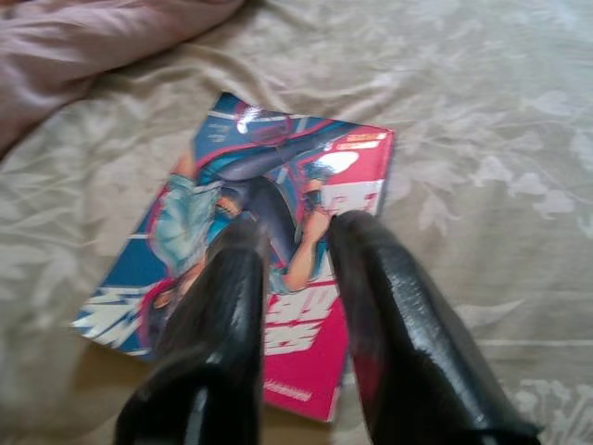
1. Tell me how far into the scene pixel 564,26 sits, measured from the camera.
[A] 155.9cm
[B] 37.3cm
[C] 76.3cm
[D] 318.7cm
B
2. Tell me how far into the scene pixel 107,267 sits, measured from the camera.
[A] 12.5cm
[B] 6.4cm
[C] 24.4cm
C
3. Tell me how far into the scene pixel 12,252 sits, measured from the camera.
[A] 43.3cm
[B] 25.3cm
B
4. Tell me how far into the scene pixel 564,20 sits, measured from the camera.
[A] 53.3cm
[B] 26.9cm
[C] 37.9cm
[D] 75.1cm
C
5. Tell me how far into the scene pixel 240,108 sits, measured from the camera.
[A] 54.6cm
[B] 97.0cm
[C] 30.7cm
C
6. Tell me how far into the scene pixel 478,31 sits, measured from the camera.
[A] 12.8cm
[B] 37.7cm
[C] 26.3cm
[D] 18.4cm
B
